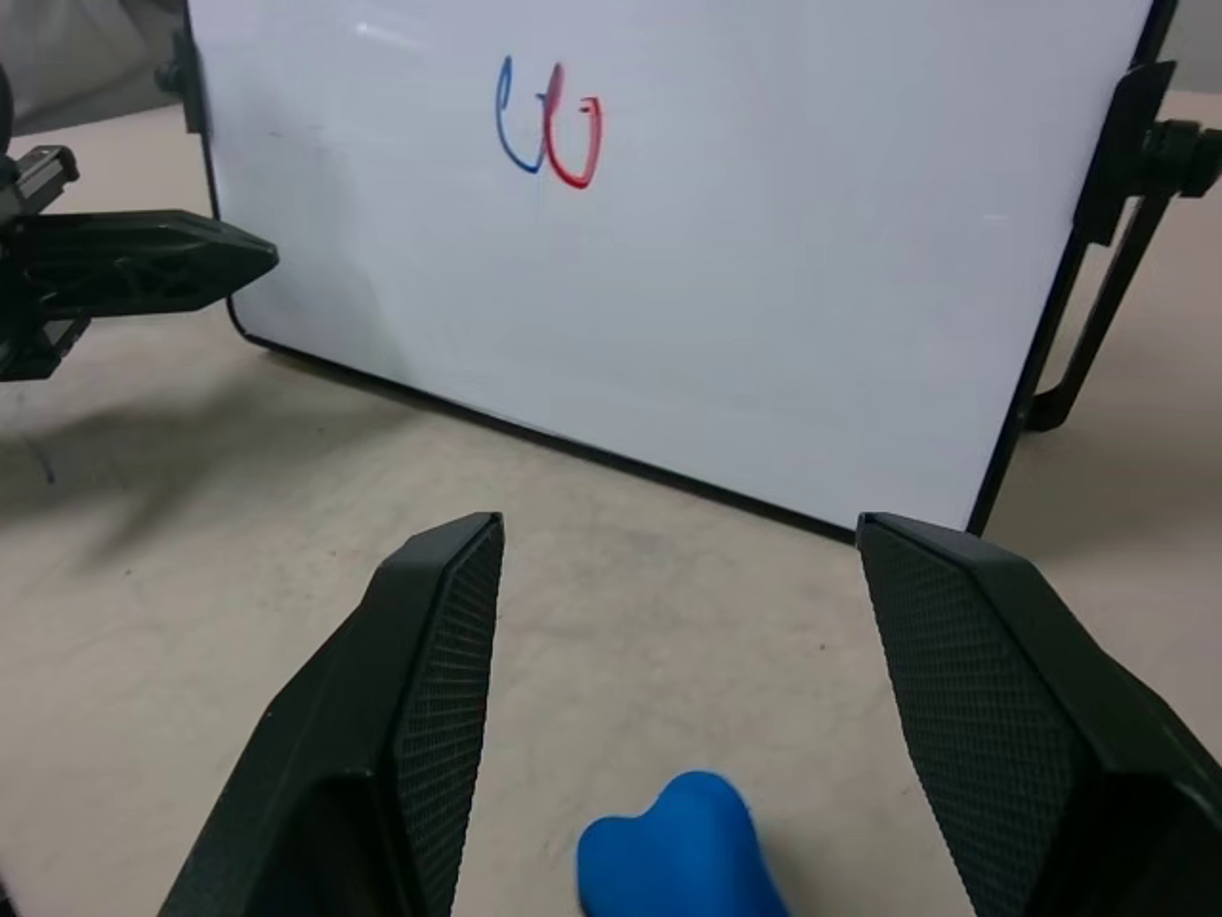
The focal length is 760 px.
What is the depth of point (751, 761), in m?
0.173
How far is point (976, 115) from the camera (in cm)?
16.3
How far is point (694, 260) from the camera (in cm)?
20.9
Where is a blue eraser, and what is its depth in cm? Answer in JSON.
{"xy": [678, 849], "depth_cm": 13.9}
